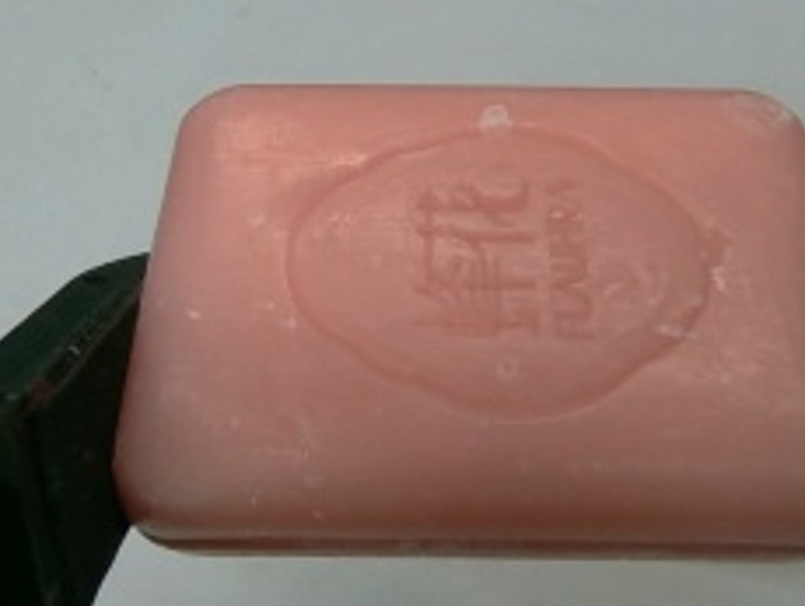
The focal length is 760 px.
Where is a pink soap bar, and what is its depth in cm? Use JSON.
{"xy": [498, 334], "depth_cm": 7.5}
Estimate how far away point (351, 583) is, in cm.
19.6
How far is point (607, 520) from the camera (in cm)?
7.1
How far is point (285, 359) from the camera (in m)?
0.076
